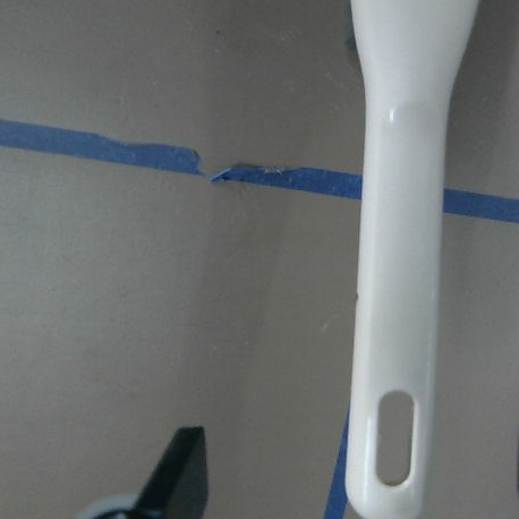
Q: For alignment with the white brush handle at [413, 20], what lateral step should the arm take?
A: 1.3 centimeters to the right.
